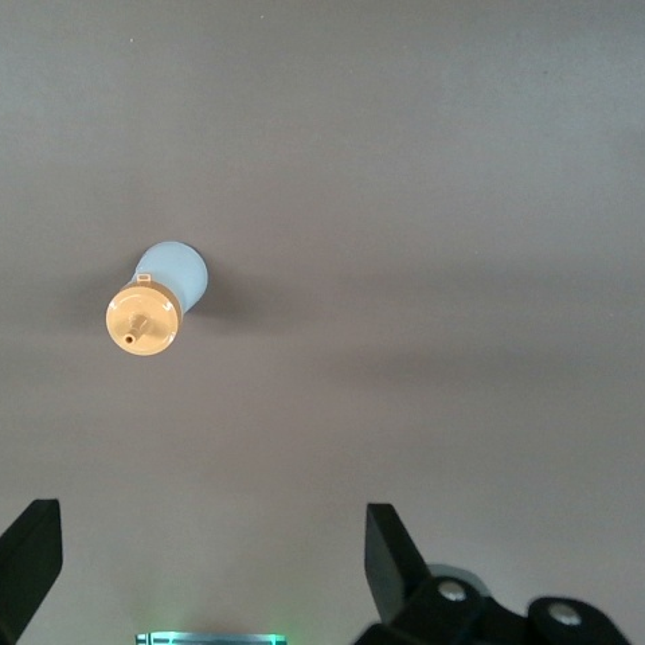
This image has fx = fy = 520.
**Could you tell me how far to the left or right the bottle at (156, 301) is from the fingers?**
left by 6 cm

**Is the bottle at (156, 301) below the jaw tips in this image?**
no

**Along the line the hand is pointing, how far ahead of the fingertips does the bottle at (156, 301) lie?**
22 cm

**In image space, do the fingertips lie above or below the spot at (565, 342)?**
below

